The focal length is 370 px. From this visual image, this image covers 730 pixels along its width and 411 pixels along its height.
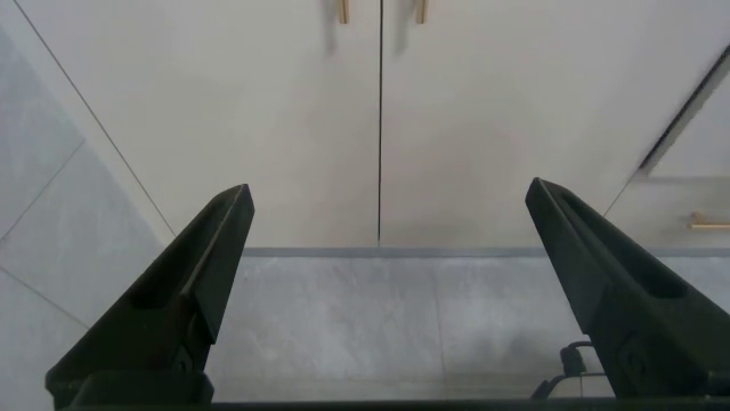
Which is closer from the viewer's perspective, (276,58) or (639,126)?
(276,58)

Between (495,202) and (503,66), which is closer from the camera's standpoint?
(503,66)

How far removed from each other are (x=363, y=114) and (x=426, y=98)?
0.271 feet

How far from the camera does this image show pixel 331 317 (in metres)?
0.727

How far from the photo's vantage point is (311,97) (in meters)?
0.468

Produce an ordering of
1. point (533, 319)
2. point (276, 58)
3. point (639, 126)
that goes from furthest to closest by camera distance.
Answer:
point (533, 319) → point (639, 126) → point (276, 58)

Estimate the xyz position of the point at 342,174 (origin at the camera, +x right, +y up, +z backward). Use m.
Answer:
(-0.033, 0.054, -0.571)

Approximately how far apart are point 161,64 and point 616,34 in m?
0.517

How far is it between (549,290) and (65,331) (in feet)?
2.712

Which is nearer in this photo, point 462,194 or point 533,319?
point 462,194

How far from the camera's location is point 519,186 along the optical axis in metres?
0.599

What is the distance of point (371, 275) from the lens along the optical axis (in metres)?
0.789

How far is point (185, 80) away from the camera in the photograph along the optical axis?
0.445 metres

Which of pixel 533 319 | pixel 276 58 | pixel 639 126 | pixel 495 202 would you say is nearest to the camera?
pixel 276 58

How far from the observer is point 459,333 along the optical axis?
2.323ft

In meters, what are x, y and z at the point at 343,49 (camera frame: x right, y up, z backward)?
(-0.023, 0.180, -0.421)

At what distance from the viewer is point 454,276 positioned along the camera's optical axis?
792mm

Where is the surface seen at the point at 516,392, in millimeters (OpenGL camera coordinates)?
(267, -321, -654)

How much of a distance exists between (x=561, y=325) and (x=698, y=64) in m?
0.485

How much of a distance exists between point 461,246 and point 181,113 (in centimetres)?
52.3

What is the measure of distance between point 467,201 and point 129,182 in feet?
1.755

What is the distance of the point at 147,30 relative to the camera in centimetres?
40.0

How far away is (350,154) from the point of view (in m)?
0.541
